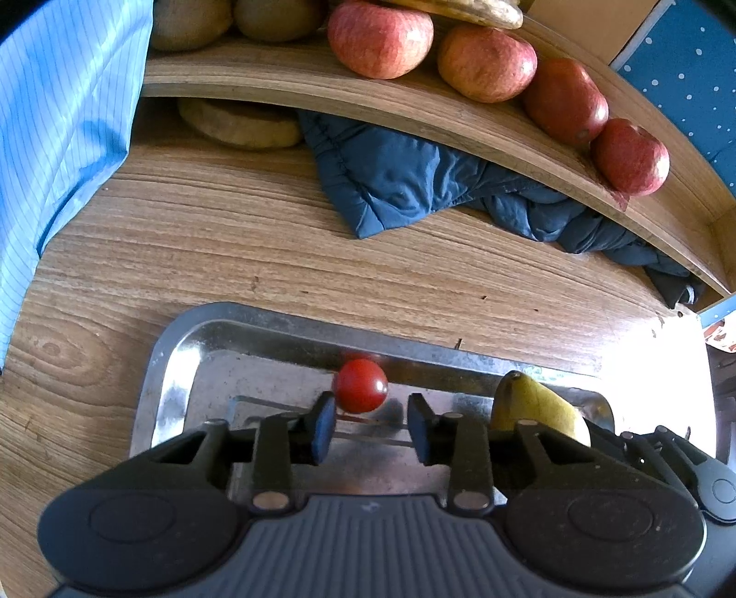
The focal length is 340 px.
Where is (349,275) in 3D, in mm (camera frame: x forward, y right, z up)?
(198, -12, 25)

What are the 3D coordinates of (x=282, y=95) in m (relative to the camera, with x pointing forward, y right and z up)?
(0.160, -0.050, 0.127)

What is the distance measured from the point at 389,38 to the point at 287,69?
0.218ft

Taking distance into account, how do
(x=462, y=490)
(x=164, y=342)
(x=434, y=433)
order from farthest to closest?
(x=164, y=342)
(x=434, y=433)
(x=462, y=490)

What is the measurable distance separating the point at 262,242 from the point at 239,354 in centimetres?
6.9

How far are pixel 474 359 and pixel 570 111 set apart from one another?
0.597ft

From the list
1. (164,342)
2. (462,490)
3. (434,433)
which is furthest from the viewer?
(164,342)

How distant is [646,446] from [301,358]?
0.194 m

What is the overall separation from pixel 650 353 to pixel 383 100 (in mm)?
318

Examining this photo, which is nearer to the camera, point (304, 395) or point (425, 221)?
point (304, 395)

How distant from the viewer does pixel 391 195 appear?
0.205m

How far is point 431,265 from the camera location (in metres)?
0.215

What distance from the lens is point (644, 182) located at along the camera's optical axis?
0.583 feet

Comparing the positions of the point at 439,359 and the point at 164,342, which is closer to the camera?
the point at 164,342

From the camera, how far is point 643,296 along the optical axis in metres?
0.272

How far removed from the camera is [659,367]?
0.245 m

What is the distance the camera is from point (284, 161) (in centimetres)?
21.6

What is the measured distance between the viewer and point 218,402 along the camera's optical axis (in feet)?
0.505

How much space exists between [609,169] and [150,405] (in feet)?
1.077

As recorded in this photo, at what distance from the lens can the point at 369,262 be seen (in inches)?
8.04

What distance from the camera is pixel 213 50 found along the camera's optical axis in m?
0.157

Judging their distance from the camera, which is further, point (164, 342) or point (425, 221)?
point (425, 221)

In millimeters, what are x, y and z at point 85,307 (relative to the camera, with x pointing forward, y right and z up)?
(149, -167, 7)
